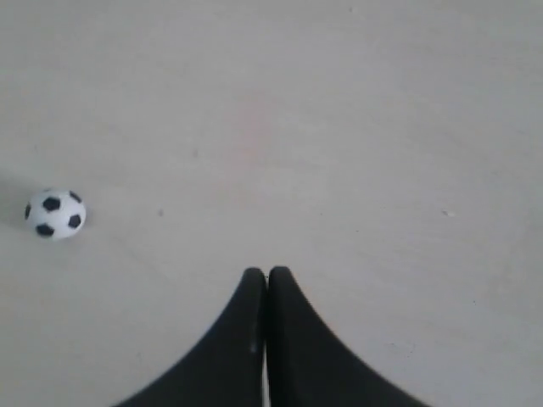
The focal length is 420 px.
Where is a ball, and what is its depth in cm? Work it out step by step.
Pixel: (55, 212)
Edge pixels: (55, 190), (55, 240)
Size in pixels = 240 − 190 = 50 px
Actual size ≈ 3.2 cm
Depth = focal length × actual size ÷ size in pixels = 420 × 3.2 ÷ 50 = 26.9 cm
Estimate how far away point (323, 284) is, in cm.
28.2
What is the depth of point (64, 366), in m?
0.26
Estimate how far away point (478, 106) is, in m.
0.33
